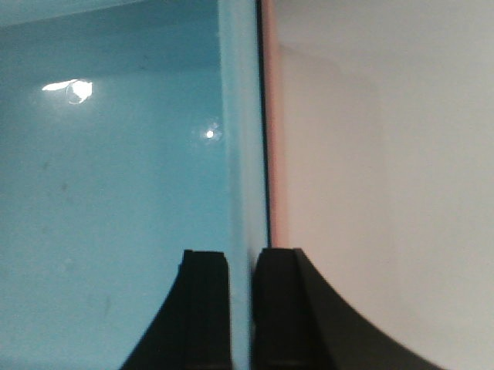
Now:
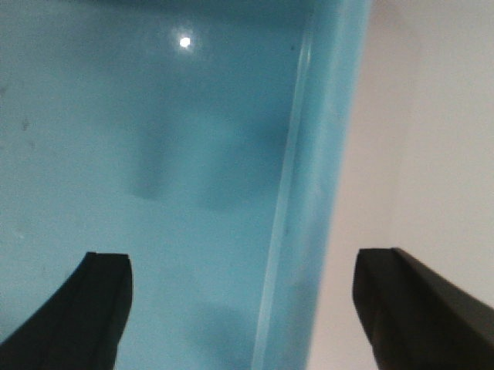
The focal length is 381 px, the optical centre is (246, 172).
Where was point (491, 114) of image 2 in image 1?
[414, 128]
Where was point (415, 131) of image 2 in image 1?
[367, 150]
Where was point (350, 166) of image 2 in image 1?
[330, 182]
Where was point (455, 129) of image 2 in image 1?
[392, 143]
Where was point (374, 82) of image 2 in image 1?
[332, 124]
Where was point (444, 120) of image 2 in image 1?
[384, 139]
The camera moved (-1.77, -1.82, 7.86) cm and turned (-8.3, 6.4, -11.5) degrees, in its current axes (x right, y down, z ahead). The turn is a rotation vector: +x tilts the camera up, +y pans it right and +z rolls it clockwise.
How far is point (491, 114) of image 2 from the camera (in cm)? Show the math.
Match in image 1: (414, 128)
Lens distortion: small
With the camera's turn undone = (414, 128) rotated by (8.3, -6.4, 11.5) degrees = (379, 104)
Parallax in x = 379 - 491 = -112 px
Pixels from centre = 379 - 246 = 133 px
Depth = (focal length × move right - pixels from centre × move ahead) / parallax = (381 × (-1.77) - 133 × 7.86) / (-112) = (-674.37 - 1045.38) / (-112) = -1719.75 / (-112) = 15.4 cm
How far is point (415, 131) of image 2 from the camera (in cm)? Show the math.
Match in image 1: (367, 150)
Lens distortion: small
With the camera's turn undone = (367, 150) rotated by (8.3, -6.4, 11.5) degrees = (331, 116)
Parallax in x = 331 - 415 = -84 px
Pixels from centre = 331 - 246 = 85 px
Depth = (focal length × move right - pixels from centre × move ahead) / parallax = (381 × (-1.77) - 85 × 7.86) / (-84) = (-674.37 - 668.1) / (-84) = -1342.47 / (-84) = 16.0 cm
